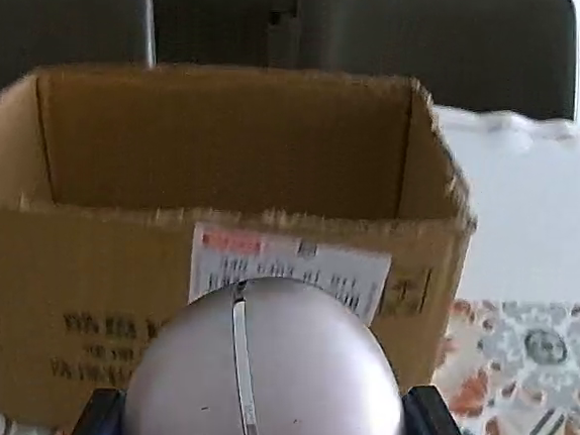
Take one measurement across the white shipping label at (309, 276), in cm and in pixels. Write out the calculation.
Actual size ≈ 7.4 cm
Endpoints: (192, 261), (383, 286)
Size in pixels = √((383 - 192)² + (286 - 261)²) = 193 px
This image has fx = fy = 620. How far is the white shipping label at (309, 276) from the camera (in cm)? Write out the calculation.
Depth = focal length × actual size / size in pixels = 620 × 7.4 / 193 = 23.8 cm
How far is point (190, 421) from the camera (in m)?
0.098
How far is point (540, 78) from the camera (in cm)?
75.1
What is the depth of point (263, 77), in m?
0.341
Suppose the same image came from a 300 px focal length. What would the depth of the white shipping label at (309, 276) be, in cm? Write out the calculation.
Depth = focal length × actual size / size in pixels = 300 × 7.4 / 193 = 11.5 cm
